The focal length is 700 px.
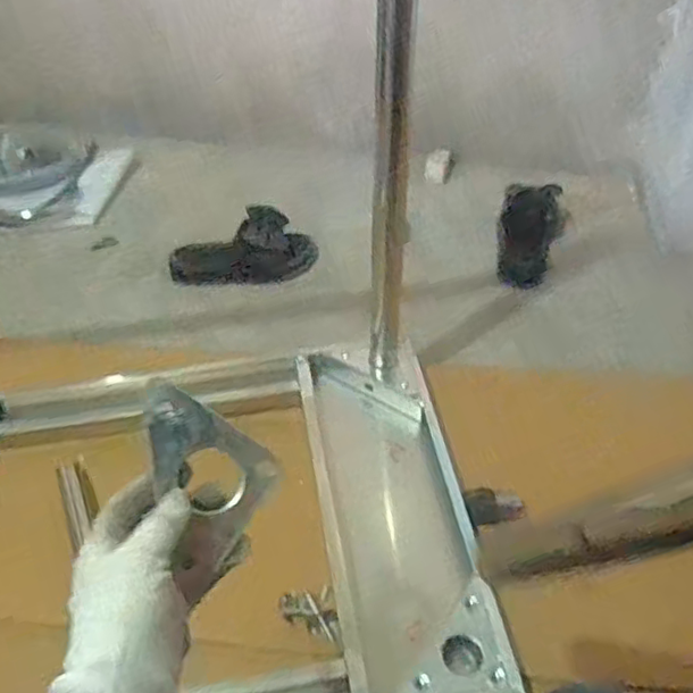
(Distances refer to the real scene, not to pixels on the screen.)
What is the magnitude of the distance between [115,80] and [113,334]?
0.680 meters

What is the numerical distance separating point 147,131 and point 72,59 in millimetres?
195

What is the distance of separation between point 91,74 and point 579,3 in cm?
95.9

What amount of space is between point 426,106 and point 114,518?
117.6 cm

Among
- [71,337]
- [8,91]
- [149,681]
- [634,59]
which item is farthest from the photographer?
[8,91]

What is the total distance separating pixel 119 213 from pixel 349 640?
2.969 ft

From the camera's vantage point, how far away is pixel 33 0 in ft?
4.458

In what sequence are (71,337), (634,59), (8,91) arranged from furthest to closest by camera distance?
(8,91) → (634,59) → (71,337)

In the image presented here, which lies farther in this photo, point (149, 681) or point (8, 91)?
point (8, 91)

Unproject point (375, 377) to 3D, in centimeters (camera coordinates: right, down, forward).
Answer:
(3.9, 4.2, 94.2)

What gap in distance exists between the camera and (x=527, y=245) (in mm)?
1148

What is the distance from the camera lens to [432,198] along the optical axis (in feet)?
4.234

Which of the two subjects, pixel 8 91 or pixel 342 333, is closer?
pixel 342 333

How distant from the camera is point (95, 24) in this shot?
1.383 metres

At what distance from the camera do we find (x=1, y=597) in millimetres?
770

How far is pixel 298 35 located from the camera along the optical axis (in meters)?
1.273

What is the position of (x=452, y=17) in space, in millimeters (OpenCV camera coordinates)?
(193, -596, 1271)

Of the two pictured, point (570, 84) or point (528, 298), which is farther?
point (570, 84)

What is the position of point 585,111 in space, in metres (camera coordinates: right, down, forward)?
(0.440, -0.431, 1.289)

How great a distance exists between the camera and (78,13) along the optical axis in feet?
4.502

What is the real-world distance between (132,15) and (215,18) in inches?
6.88

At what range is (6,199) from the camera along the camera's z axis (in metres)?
1.316

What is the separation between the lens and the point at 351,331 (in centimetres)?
108.6
